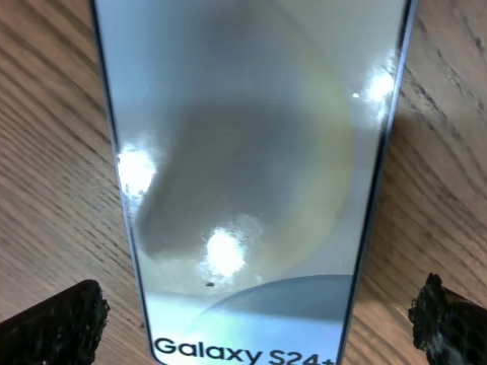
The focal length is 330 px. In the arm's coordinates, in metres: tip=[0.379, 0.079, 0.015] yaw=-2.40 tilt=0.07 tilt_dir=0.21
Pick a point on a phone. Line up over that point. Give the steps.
Phone: at (252, 82)
Going straight down, the gripper lands at: (265, 271)
Gap right in the picture ≈ -0.004 m
Gap up in the picture ≈ 0.059 m
Picture right, in the arm's axes = (cos(yaw), sin(yaw)) = (cos(-2.40), sin(-2.40)) = (-0.737, -0.675)
Picture up, in the arm's axes = (-sin(yaw), cos(yaw)) = (0.675, -0.737)
Move = gap right × picture right + gap up × picture up = -0.004 × (-0.737, -0.675) + 0.059 × (0.675, -0.737) = (0.043, -0.041) m
New position = tip + move = (0.379, 0.079) + (0.043, -0.041) = (0.422, 0.038) m
Length of the move = √(0.043² + (-0.041)²) = 0.059 m
Lined up already (within 0.02 m)? 0.059 ≥ 0.02, so no
